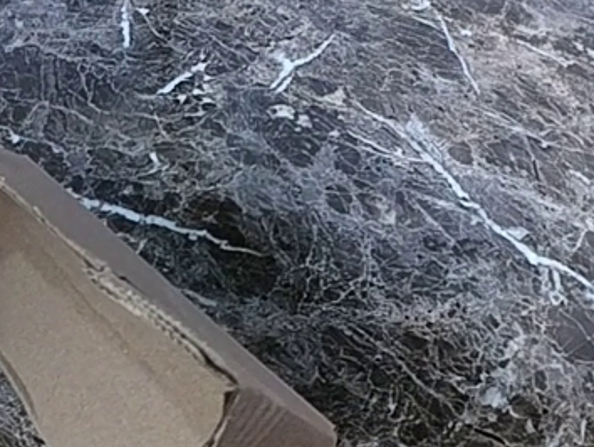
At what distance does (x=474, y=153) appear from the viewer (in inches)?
13.25

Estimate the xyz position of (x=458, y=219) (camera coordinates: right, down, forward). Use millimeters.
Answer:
(90, -2, 311)

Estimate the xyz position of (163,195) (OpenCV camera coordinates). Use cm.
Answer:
(-7.3, -1.5, 30.9)

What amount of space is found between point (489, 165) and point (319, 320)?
0.143 metres

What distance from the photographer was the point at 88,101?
1.130 feet

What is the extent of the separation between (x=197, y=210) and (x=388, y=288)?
10.9 centimetres

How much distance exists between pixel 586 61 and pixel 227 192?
0.293m

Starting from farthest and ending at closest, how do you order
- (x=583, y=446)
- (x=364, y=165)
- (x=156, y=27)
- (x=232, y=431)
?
(x=156, y=27) → (x=364, y=165) → (x=583, y=446) → (x=232, y=431)

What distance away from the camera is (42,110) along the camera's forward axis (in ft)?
1.115

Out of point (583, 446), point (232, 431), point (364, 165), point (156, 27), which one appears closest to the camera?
point (232, 431)

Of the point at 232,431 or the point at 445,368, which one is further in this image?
the point at 445,368

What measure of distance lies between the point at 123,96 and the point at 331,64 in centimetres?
13.7

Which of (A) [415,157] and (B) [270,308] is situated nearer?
(B) [270,308]

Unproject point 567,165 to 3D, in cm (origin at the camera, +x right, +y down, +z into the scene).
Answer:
(17.3, -3.5, 33.8)

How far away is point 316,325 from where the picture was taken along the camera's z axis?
0.275 metres

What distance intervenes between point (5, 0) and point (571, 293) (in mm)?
457

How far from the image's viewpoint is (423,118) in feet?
1.146

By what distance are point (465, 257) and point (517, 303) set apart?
3.7cm

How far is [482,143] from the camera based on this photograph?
342 mm

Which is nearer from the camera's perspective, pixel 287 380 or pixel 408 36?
pixel 287 380

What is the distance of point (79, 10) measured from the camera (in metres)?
0.394

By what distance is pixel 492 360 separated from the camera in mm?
270

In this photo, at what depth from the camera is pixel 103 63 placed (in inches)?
14.34
